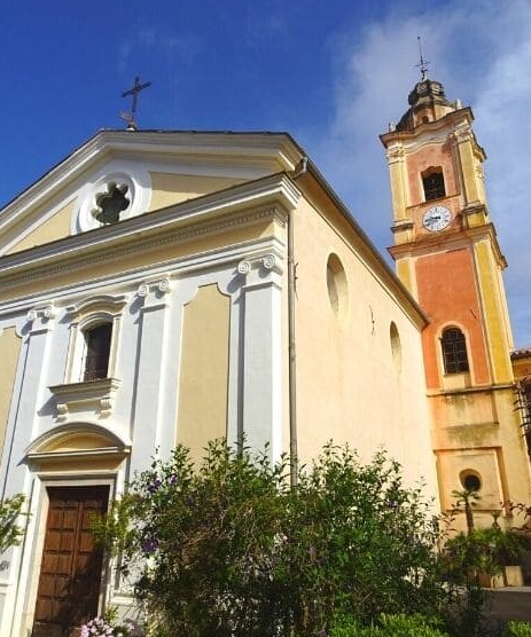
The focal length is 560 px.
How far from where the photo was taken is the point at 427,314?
18.3 metres

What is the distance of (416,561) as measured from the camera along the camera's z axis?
573cm

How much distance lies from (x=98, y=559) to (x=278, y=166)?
7.26m

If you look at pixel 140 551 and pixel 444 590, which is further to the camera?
pixel 140 551

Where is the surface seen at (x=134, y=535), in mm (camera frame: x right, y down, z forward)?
(-1746, 2900, 7558)

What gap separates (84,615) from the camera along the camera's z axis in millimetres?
8764

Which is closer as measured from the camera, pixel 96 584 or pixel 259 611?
pixel 259 611

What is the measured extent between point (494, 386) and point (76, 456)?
1216cm

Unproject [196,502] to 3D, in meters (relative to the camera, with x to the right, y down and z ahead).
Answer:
(-0.77, 2.06, 6.35)

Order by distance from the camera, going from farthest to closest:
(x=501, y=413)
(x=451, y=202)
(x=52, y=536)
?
1. (x=451, y=202)
2. (x=501, y=413)
3. (x=52, y=536)

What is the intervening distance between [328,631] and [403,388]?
34.7 feet

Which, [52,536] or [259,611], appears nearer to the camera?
[259,611]

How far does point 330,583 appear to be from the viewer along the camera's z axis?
520 cm

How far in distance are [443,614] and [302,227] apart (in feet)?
21.8

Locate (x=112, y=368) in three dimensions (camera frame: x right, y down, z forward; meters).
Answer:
(-2.75, 0.90, 10.16)

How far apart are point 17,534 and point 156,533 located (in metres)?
4.38

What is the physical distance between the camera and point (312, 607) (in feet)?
17.5

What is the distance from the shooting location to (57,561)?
30.9 feet

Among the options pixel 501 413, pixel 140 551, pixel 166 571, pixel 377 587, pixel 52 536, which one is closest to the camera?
pixel 377 587

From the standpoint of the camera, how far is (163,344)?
32.1 feet

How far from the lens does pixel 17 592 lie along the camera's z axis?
934 cm

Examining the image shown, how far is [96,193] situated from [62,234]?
3.94 ft

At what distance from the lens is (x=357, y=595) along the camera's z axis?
5.28 metres
